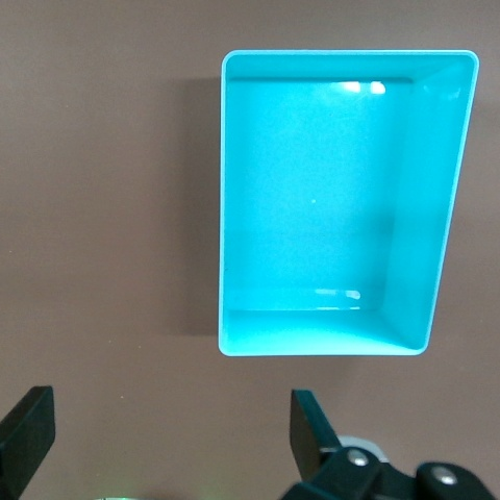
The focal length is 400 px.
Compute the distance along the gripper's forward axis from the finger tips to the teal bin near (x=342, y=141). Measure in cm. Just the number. 35.0
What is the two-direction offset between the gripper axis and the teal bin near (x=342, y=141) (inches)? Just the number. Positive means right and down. 7.3, -6.2
